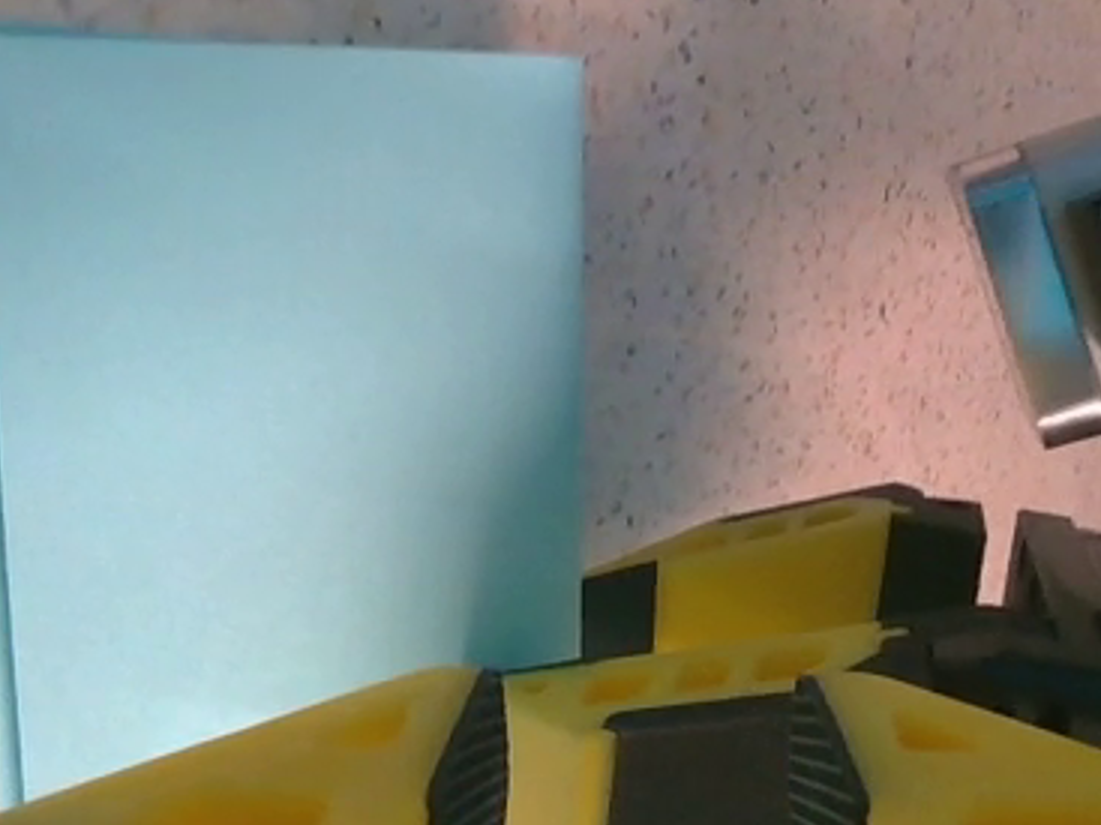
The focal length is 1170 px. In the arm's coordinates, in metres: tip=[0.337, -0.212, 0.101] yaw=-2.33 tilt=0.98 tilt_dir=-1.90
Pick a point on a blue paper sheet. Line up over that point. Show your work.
Blue paper sheet: at (277, 274)
Going straight down, the gripper lands at: (96, 520)
Offset right in the picture ≈ 0.021 m
Offset up in the picture ≈ 0.031 m
Picture right, in the arm's axes = (cos(yaw), sin(yaw)) = (cos(-2.33), sin(-2.33)) = (-0.688, -0.725)
Picture up, in the arm's axes = (-sin(yaw), cos(yaw)) = (0.725, -0.688)
Move = offset right × picture right + offset up × picture up = 0.021 × (-0.688, -0.725) + 0.031 × (0.725, -0.688) = (0.008, -0.037) m
Target = tip + move = (0.337, -0.212) + (0.008, -0.037) = (0.345, -0.249) m
Distance to move = √(0.008² + (-0.037)²) = 0.038 m
Lined up already (within 0.02 m)? 0.038 ≥ 0.02, so no
